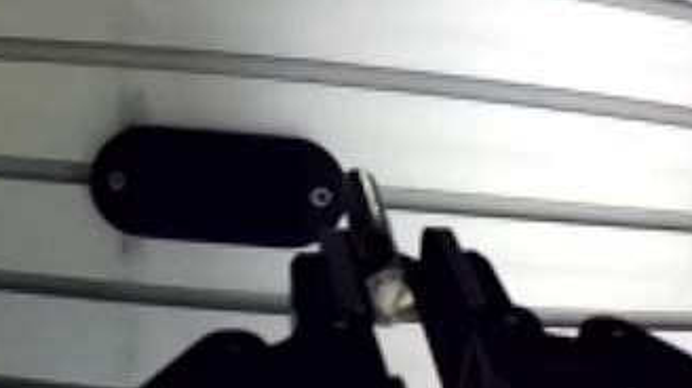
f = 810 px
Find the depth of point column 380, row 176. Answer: 341 mm
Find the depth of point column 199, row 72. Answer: 323 mm
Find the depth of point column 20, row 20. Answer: 306 mm
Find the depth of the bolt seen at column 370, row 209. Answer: 192 mm
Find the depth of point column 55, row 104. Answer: 315 mm
